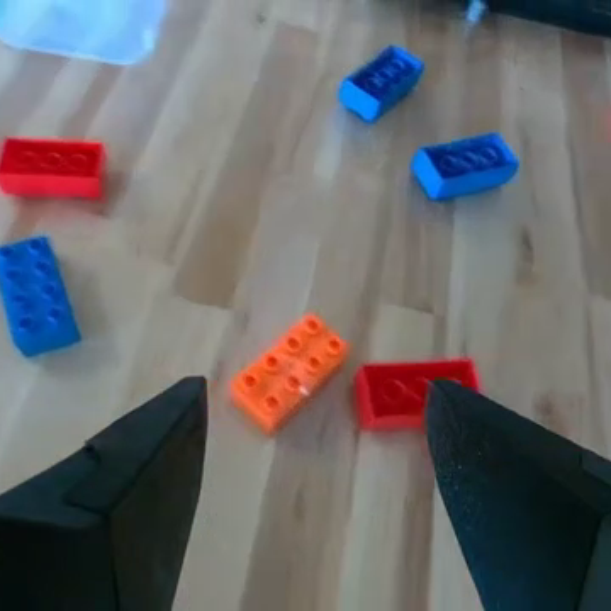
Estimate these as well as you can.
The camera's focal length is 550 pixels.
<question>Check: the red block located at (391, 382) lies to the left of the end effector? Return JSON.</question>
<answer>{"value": false}</answer>
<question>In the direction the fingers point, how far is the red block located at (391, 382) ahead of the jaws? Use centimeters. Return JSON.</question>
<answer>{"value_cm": 16.8}</answer>
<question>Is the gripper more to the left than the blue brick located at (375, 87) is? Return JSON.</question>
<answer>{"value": true}</answer>
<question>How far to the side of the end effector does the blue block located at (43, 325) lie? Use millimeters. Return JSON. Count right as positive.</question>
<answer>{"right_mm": -134}</answer>
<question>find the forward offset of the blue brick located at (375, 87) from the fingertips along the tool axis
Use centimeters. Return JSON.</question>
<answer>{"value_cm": 35.1}</answer>
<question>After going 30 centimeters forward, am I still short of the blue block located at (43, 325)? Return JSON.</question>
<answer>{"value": false}</answer>
